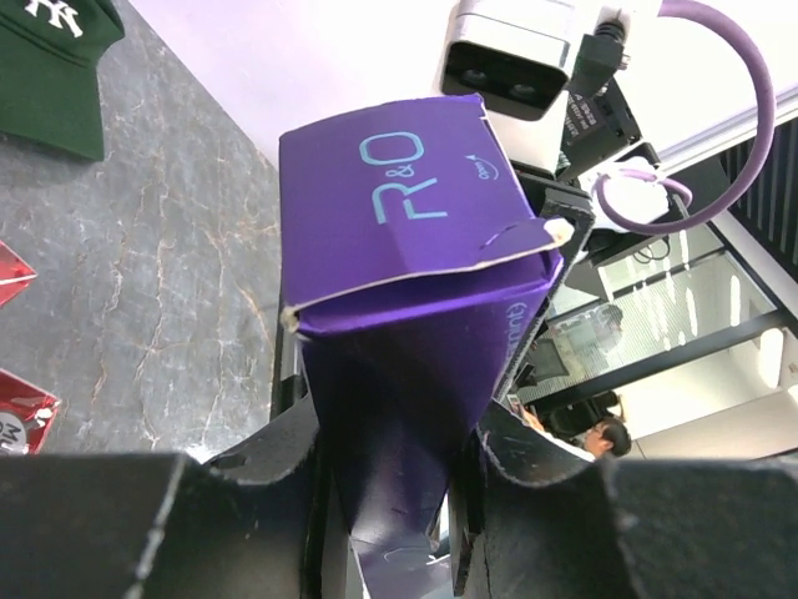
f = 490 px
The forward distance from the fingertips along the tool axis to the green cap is 0.276 m.
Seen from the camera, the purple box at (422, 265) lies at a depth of 0.063 m.
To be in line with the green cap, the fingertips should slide 0.244 m left.
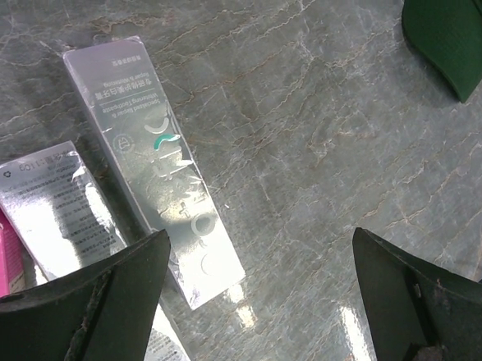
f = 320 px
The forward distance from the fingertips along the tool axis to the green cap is 0.265 m.
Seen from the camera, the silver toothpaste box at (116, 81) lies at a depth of 0.183 m.
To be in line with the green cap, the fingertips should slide 0.210 m right.
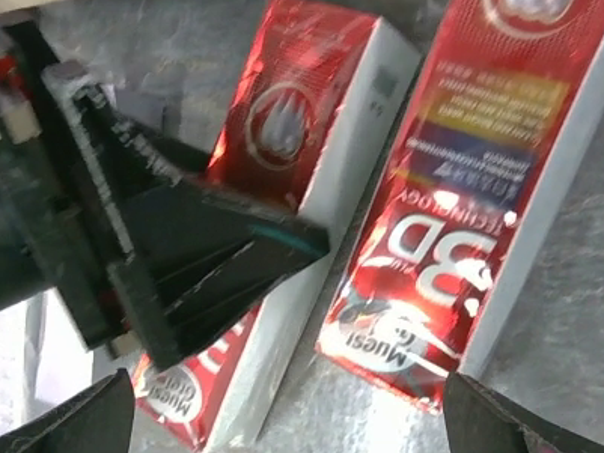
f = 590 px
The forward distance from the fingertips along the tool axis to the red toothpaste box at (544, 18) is 0.110 m.
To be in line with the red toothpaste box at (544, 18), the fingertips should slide 0.083 m right.
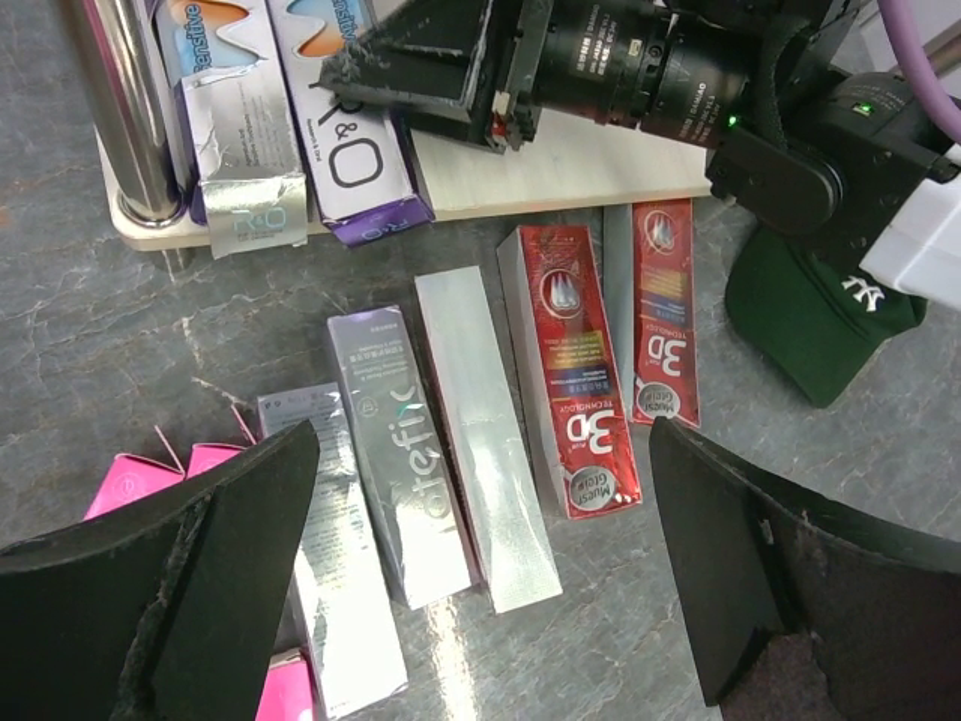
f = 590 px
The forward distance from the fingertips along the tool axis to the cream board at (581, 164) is 0.276 m.
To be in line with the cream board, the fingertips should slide 0.065 m right.
